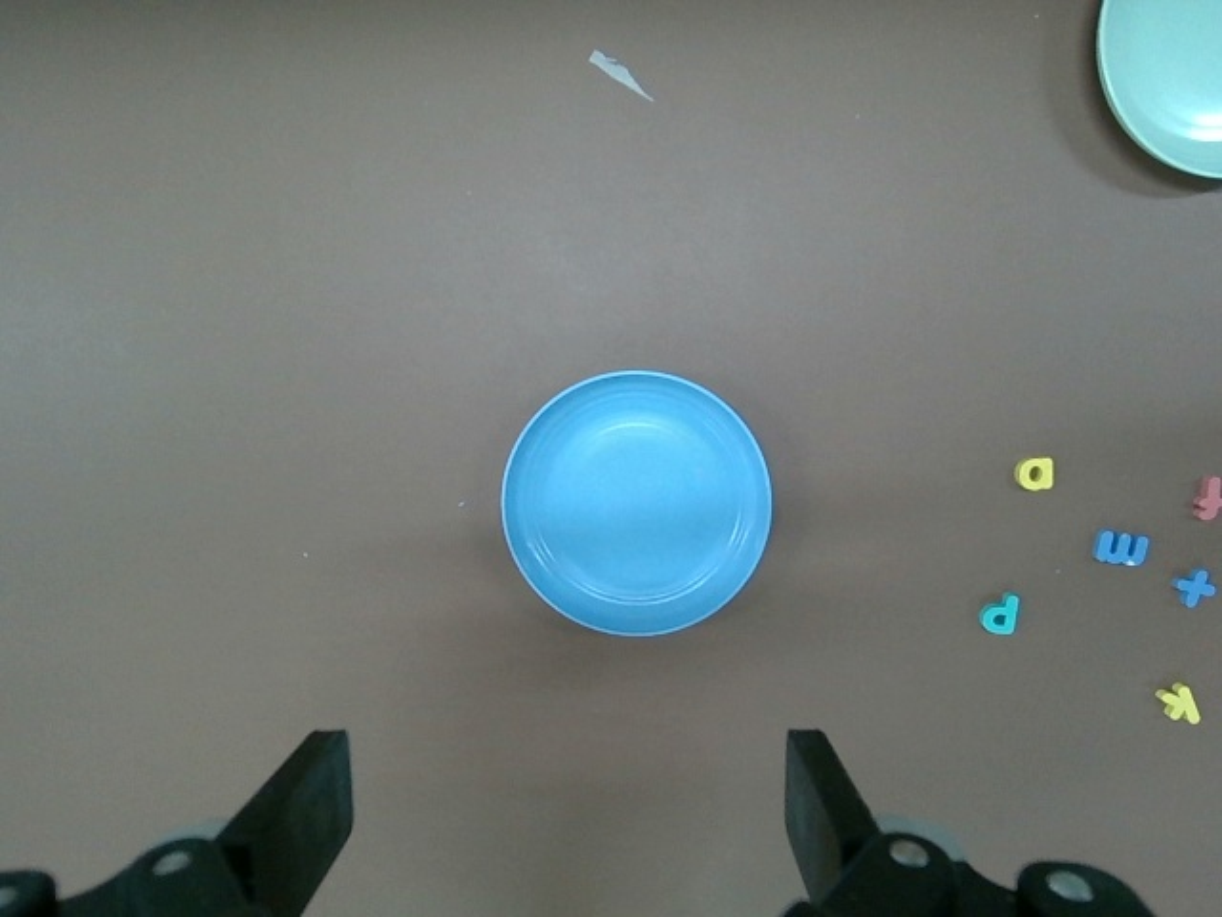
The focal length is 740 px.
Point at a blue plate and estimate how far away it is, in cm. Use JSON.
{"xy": [638, 491], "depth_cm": 55.7}
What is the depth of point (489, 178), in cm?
53.4
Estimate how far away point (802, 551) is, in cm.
56.7
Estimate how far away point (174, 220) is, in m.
0.542
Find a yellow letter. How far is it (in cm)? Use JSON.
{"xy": [1033, 472], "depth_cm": 55.4}
